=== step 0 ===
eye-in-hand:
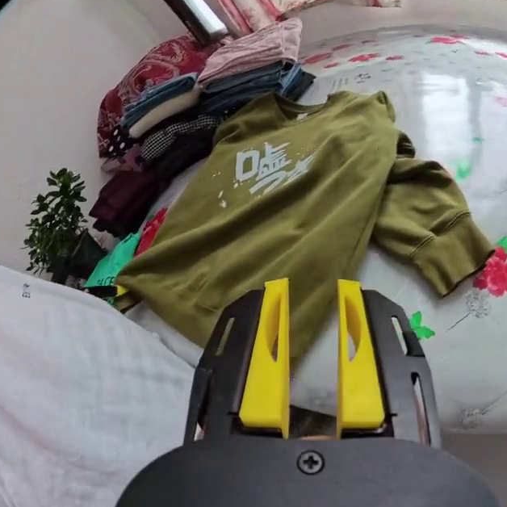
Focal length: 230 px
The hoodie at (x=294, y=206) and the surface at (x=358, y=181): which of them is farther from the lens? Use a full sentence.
Seen from the camera, of the hoodie at (x=294, y=206) and the surface at (x=358, y=181) the further one is the hoodie at (x=294, y=206).
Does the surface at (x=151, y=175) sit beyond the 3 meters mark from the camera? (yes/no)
no
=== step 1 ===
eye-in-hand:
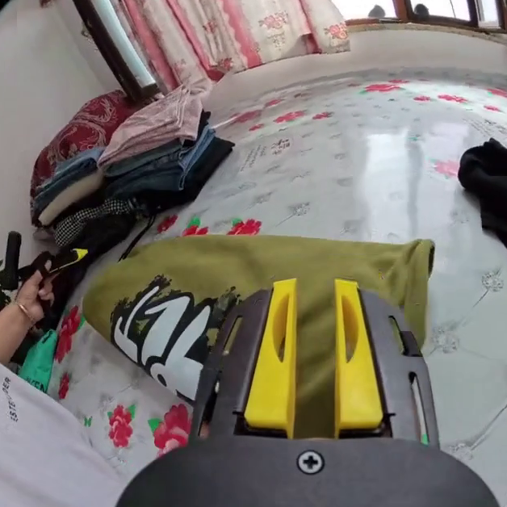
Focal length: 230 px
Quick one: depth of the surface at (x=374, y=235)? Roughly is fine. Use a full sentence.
The surface at (x=374, y=235) lies at roughly 0.44 meters from the camera.
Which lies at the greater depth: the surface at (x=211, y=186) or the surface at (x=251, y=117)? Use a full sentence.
In this photo, of the surface at (x=211, y=186) and the surface at (x=251, y=117), the more distant one is the surface at (x=251, y=117).
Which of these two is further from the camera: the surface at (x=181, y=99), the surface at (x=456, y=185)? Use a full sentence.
Of the surface at (x=181, y=99) and the surface at (x=456, y=185), the one with the larger depth is the surface at (x=181, y=99).
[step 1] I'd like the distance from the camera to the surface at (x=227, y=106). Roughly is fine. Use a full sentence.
The surface at (x=227, y=106) is at a depth of 2.18 meters.
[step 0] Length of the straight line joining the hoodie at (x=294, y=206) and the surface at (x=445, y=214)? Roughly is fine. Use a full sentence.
The hoodie at (x=294, y=206) and the surface at (x=445, y=214) sit about 0.35 meters from each other.
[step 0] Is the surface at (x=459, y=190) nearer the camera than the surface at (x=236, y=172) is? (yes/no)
yes
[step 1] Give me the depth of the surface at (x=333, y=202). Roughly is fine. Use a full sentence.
The distance between the lens and the surface at (x=333, y=202) is 0.57 meters.
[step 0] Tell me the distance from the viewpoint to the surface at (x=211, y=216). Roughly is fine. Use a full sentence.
Looking through the camera, the surface at (x=211, y=216) is about 0.78 meters away.
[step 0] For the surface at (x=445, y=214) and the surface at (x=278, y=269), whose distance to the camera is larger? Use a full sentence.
Ranking the surface at (x=445, y=214) and the surface at (x=278, y=269) by depth, the farther comes out as the surface at (x=278, y=269).
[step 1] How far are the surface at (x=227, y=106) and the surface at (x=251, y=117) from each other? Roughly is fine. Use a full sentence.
The surface at (x=251, y=117) lies at a distance from the surface at (x=227, y=106) of about 0.82 meters.
